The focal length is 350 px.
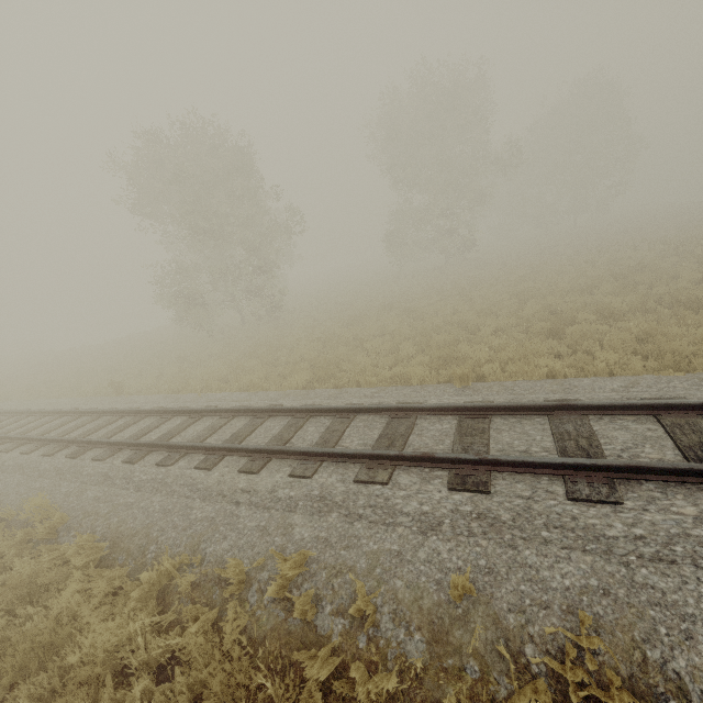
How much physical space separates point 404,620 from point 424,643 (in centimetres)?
26

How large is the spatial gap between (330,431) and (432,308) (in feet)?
38.0

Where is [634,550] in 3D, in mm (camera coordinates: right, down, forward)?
(2838, 2001, 3527)

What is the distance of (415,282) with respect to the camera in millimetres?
26281

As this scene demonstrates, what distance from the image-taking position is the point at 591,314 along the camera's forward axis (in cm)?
1046

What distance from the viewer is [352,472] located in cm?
553

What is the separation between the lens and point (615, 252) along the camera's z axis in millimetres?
19531

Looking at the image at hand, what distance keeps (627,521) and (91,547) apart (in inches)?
283

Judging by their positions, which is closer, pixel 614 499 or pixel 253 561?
pixel 614 499

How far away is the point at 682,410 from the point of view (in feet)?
16.8

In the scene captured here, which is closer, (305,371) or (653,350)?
(653,350)

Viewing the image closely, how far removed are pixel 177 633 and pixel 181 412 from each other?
6000 mm

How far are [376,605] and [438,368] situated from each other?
6867mm

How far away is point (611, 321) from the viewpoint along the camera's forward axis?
1046cm

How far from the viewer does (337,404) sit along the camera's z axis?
26.5 ft

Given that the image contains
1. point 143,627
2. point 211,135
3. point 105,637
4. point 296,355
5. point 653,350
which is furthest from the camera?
point 211,135

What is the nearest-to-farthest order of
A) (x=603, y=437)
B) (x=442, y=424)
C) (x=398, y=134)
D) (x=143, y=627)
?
(x=143, y=627) → (x=603, y=437) → (x=442, y=424) → (x=398, y=134)

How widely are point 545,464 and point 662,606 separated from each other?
1680mm

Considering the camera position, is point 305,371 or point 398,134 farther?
point 398,134

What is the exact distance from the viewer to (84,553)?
5.60 meters

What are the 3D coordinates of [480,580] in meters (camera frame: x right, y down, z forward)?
(1.33, 2.35, 3.61)

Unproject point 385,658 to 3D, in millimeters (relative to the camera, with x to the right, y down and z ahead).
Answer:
(322, 2955, 3383)
